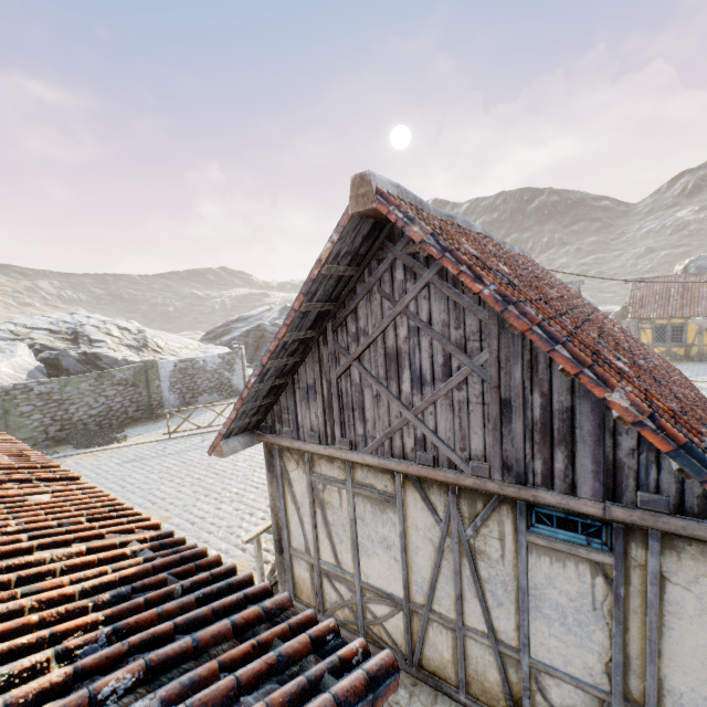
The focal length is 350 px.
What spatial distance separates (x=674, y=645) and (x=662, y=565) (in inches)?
28.4

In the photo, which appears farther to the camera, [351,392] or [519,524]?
[351,392]

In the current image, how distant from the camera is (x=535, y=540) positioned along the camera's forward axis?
11.7ft

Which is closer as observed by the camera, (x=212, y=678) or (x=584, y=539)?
(x=212, y=678)

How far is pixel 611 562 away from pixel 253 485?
9.30m

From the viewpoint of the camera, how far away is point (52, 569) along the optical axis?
2.28 m

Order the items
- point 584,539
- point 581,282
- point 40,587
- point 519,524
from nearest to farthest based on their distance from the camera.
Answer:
1. point 40,587
2. point 584,539
3. point 519,524
4. point 581,282

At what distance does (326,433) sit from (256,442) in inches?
58.1

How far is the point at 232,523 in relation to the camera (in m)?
8.66

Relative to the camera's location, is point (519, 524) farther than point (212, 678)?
Yes

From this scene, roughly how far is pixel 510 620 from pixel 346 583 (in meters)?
2.35

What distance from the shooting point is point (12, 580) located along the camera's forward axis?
2113 mm

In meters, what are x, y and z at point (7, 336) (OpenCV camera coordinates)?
(-21.09, -1.04, 21.53)

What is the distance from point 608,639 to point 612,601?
40 cm

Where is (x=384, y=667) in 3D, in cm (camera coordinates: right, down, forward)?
(15, 154, 173)

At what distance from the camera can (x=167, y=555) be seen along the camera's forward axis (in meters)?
2.70

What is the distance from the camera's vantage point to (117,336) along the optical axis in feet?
86.5

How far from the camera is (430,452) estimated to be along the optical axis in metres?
3.87

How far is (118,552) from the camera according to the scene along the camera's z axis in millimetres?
2613

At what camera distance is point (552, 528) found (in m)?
3.48

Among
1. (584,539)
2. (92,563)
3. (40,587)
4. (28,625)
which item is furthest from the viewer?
(584,539)

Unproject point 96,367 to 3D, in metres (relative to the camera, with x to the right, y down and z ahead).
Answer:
(-14.41, 0.77, 19.83)

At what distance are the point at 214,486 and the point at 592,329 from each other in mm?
10506
